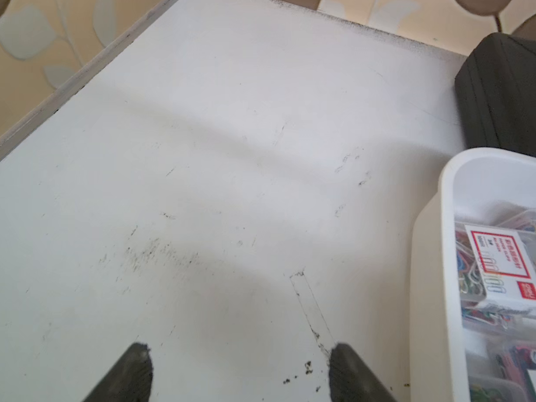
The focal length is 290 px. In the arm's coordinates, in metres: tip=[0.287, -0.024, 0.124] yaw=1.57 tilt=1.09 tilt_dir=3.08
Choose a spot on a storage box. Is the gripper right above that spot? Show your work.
Storage box: at (492, 183)
Where the gripper would land: (222, 387)
Offset right in the picture ~ 0.198 m
Offset up in the picture ~ 0.121 m
Picture right, in the arm's axes = (cos(yaw), sin(yaw)) = (cos(1.57), sin(1.57)) = (0.001, 1.000)
Picture up, in the arm's axes = (-sin(yaw), cos(yaw)) = (-1.000, 0.001)
Move = offset right * picture right + offset up * picture up = 0.198 * (0.001, 1.000) + 0.121 * (-1.000, 0.001) = (-0.121, 0.198) m
Goal = tip + move = (0.287, -0.024) + (-0.121, 0.198) = (0.166, 0.174) m
Distance to move = sqrt((-0.121)**2 + 0.198**2) = 0.232 m
Lined up (within 0.02 m)? 0.232 >= 0.02, so no
